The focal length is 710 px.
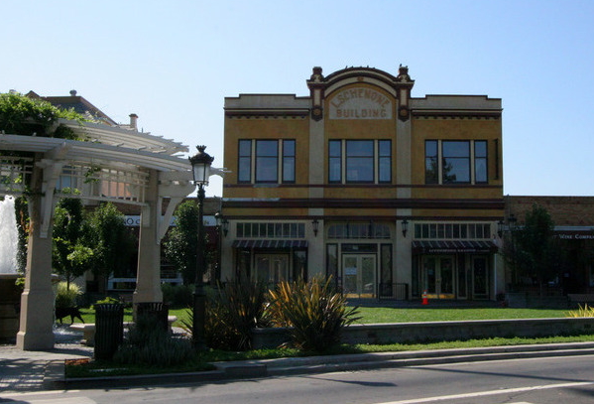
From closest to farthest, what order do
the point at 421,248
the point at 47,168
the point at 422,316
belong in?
the point at 47,168 < the point at 422,316 < the point at 421,248

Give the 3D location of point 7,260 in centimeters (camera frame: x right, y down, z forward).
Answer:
(-901, 181, 2267)

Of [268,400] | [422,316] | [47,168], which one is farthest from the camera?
[422,316]

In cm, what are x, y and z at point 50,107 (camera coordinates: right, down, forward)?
(-548, -210, 1600)

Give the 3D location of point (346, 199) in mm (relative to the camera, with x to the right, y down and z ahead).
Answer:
(2590, -159, 36770)

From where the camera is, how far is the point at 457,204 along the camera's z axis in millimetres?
36304

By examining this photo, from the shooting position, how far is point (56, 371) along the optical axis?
1250cm

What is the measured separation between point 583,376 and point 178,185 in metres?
11.6

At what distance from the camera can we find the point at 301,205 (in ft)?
121

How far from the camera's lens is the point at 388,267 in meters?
36.5

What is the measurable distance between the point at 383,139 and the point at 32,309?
24.3 metres

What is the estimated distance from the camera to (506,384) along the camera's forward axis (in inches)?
446

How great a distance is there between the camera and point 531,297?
32817mm

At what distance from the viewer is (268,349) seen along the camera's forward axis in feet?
50.1

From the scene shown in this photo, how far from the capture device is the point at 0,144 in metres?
14.8

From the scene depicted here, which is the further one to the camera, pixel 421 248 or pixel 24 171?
pixel 421 248

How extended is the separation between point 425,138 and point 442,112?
5.30 ft

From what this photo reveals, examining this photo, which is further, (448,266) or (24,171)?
(448,266)

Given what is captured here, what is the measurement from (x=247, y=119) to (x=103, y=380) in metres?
26.8

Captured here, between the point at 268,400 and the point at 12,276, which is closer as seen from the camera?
the point at 268,400

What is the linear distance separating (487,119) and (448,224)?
5.93 metres

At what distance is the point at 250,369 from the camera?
13013 millimetres

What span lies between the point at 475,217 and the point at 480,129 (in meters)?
4.68
